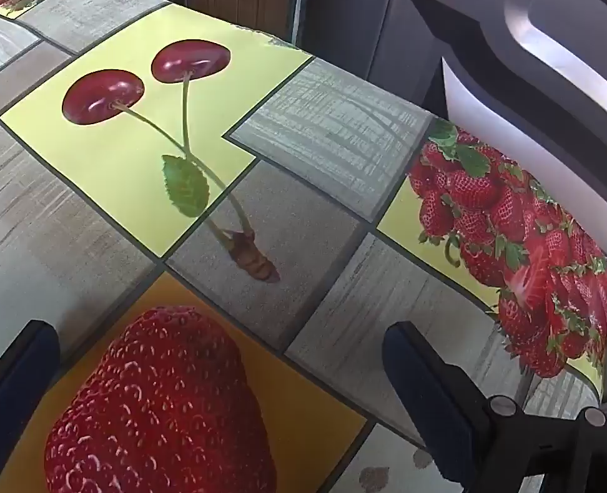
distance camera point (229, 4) 31.2 cm
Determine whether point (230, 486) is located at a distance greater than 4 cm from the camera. yes
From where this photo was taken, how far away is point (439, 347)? 12.0 cm
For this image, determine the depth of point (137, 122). 14.2 cm
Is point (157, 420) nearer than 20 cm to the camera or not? yes
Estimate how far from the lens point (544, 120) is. 33.8 cm
